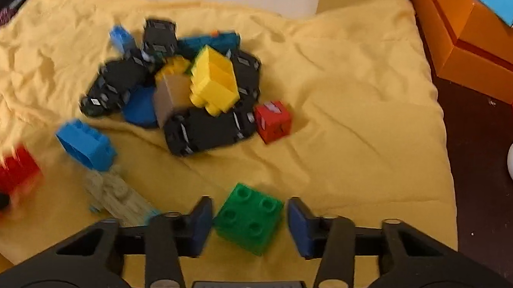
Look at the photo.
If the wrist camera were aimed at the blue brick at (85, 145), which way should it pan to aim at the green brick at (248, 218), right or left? Right
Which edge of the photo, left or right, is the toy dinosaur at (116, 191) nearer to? Left
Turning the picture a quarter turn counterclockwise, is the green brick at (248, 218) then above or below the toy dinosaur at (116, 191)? Above
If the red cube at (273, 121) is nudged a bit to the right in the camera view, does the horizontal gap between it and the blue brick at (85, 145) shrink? No
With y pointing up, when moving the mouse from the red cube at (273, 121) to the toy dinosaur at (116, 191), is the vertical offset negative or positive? Negative
